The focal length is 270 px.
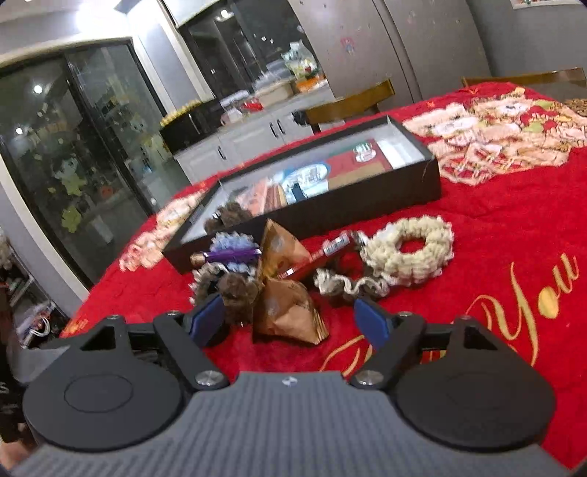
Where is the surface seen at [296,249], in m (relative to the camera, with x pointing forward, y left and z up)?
(0.219, -0.005, -0.013)

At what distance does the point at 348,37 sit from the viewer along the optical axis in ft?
3.50

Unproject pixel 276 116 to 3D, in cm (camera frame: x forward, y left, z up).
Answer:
(171.2, 9.5, 78.0)

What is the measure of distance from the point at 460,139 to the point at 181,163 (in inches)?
84.23

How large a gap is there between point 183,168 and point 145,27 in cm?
147.3

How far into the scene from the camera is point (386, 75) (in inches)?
44.96

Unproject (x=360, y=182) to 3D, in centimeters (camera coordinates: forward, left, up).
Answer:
(22.5, -6.0, 4.3)

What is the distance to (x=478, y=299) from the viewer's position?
0.13m

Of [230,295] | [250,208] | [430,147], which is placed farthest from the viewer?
[250,208]

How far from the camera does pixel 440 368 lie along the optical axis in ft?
0.18

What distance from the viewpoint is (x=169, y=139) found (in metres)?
1.96

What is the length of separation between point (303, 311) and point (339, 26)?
4.564ft

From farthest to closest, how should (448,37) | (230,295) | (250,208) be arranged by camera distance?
(448,37) → (250,208) → (230,295)

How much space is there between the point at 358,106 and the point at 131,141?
1716mm

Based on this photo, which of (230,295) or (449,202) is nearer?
(230,295)

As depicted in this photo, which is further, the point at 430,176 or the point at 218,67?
the point at 218,67

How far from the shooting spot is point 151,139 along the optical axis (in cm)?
197.3

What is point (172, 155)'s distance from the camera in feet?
6.69

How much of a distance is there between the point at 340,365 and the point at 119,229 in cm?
186.7

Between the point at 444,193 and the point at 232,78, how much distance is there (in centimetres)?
230.8

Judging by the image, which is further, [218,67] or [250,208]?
[218,67]

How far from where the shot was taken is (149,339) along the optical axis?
3.28 inches

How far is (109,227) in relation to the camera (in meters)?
1.51
